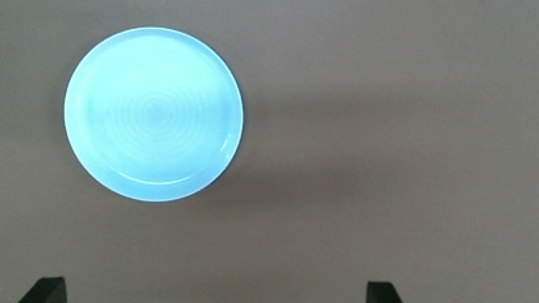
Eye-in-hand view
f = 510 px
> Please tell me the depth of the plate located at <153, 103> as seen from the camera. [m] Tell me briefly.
In camera coordinates, the plate located at <153, 103> has a depth of 0.534 m.
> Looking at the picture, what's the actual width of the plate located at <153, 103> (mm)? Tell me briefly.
The real width of the plate located at <153, 103> is roughly 184 mm.
